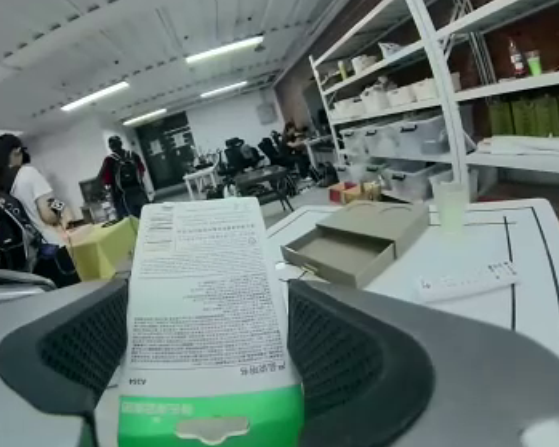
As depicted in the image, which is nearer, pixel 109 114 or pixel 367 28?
pixel 367 28

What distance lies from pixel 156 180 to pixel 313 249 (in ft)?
18.01

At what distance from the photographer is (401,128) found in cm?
190.0

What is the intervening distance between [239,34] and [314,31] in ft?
4.41

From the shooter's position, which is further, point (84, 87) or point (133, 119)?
point (133, 119)

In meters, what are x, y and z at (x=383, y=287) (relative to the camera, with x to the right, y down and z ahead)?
(0.202, 0.127, 0.487)

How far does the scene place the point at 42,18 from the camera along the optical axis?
0.99 meters

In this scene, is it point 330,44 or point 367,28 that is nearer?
point 367,28

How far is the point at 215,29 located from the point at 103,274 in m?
3.60

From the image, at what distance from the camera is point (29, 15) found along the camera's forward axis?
852mm

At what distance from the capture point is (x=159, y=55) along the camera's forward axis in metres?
2.87

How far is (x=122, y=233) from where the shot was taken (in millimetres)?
1574

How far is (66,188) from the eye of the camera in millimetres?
4087

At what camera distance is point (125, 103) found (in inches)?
160.67

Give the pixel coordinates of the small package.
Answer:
(194,335)

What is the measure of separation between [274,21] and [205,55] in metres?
1.42

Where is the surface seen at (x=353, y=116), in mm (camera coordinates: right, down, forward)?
(918, -1205, 2716)

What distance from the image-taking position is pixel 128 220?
172.3 centimetres
